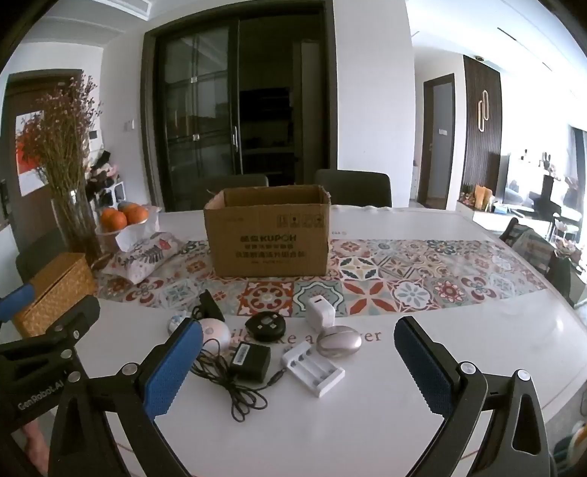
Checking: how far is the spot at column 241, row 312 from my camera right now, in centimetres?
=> Around 37.2 centimetres.
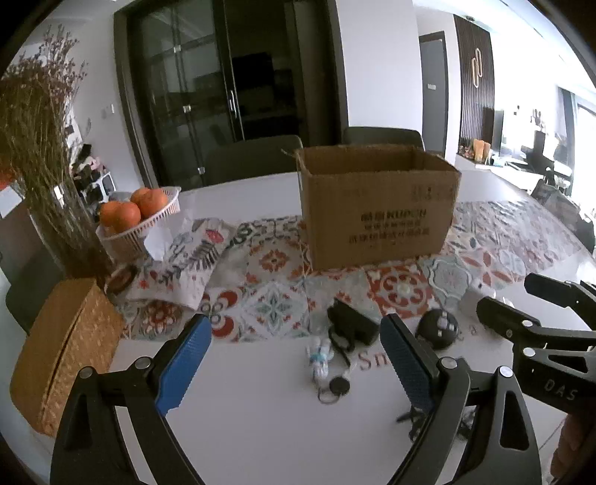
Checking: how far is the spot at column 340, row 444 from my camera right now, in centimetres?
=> Around 15.8 centimetres.
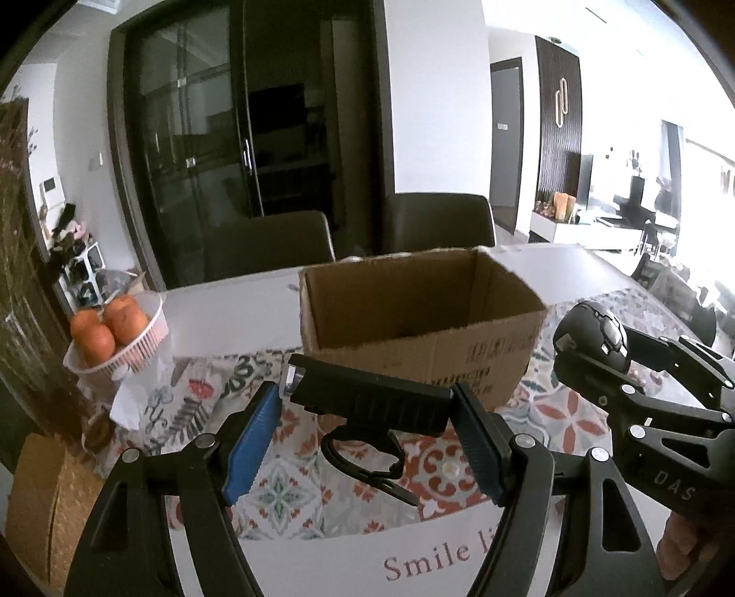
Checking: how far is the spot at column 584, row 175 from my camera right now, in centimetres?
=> Around 212.6 centimetres.
